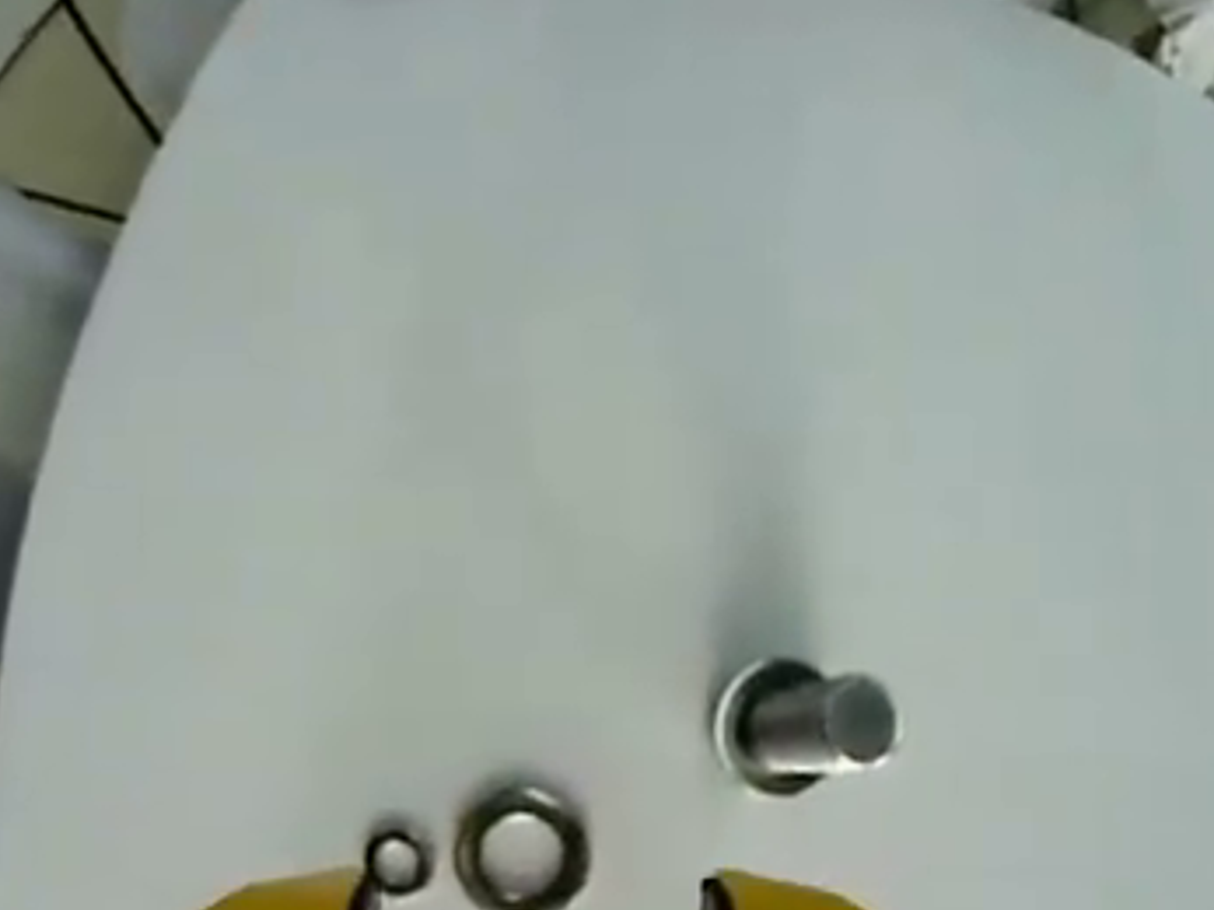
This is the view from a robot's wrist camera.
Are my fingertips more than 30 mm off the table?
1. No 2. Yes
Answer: 2.
